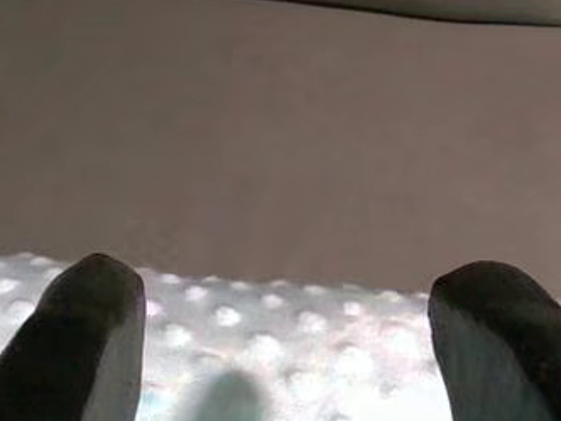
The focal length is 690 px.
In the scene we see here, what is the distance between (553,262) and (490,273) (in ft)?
0.993

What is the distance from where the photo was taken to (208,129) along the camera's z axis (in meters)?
0.425

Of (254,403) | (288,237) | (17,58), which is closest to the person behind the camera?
(254,403)

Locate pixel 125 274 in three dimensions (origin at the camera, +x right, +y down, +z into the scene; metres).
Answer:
(-0.021, 0.009, 0.094)

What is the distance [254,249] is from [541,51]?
9.74 inches

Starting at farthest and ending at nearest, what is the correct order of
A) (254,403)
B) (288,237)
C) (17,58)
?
(17,58)
(288,237)
(254,403)

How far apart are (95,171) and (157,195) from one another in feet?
0.143

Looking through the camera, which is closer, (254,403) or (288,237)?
(254,403)

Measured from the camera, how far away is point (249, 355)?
160mm

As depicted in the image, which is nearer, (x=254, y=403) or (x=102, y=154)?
(x=254, y=403)

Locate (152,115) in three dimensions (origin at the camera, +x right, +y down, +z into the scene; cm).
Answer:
(-8.0, -5.9, 43.3)

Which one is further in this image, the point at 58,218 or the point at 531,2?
the point at 531,2

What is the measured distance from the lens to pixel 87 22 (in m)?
0.489

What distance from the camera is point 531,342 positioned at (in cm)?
7.6

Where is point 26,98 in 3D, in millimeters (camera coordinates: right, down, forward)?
(-167, -73, 447)

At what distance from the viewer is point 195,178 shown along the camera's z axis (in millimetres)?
402

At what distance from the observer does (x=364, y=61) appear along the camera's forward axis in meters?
0.461

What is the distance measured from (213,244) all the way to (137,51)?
16.8 cm

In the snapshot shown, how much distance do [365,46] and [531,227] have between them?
0.538 ft

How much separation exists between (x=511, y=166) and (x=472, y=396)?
347mm

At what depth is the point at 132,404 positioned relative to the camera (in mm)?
87

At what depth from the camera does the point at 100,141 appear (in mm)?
422

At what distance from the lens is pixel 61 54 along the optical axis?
472 mm
